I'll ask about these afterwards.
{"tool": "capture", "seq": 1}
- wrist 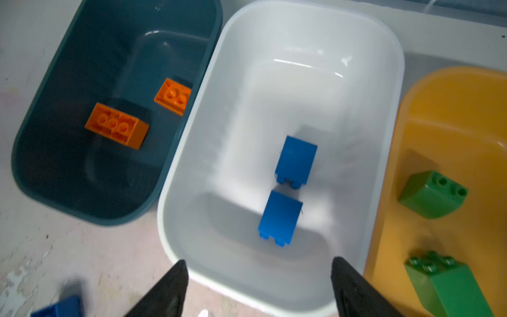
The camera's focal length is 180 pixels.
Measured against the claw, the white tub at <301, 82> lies right.
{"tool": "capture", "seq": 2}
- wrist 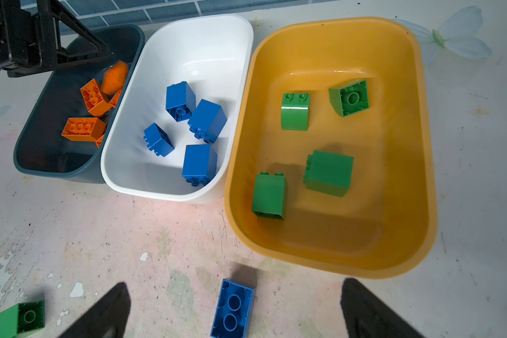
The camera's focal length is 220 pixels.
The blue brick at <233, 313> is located 6 inches from the end effector's fingertips.
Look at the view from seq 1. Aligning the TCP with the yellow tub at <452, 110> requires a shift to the right.
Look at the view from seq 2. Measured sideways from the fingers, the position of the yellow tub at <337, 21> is 5 inches to the right.
